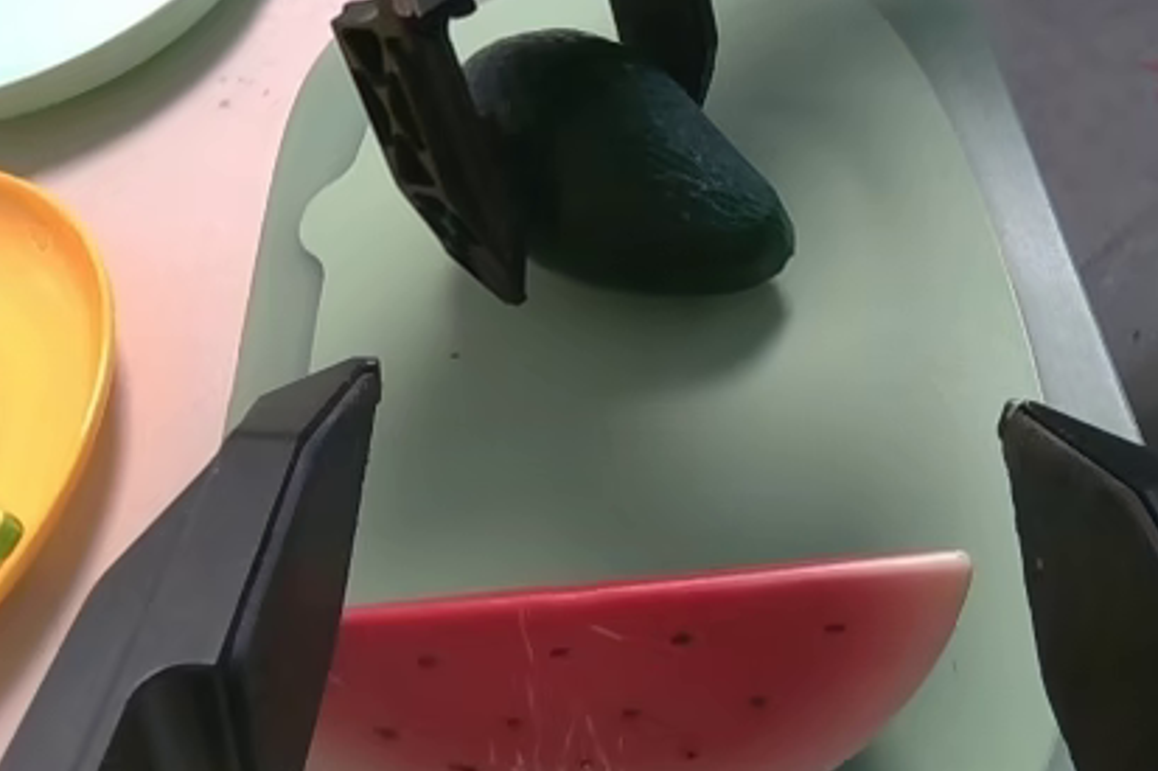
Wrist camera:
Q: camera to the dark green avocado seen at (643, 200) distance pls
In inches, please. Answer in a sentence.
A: The estimated depth of the dark green avocado seen at (643, 200) from the camera is 9.3 inches.
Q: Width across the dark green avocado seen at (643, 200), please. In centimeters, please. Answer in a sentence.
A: The width across the dark green avocado seen at (643, 200) works out to 4.5 centimeters.
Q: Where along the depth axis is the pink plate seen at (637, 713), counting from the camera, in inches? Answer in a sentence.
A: Measured from the camera, the pink plate seen at (637, 713) is 6.5 inches away.
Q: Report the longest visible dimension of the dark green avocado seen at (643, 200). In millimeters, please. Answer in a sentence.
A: Measured end to end, the dark green avocado seen at (643, 200) is approximately 64 millimeters.
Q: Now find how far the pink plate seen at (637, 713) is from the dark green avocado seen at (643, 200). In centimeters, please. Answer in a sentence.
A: The direct distance between the dark green avocado seen at (643, 200) and the pink plate seen at (637, 713) works out to 11.3 centimeters.
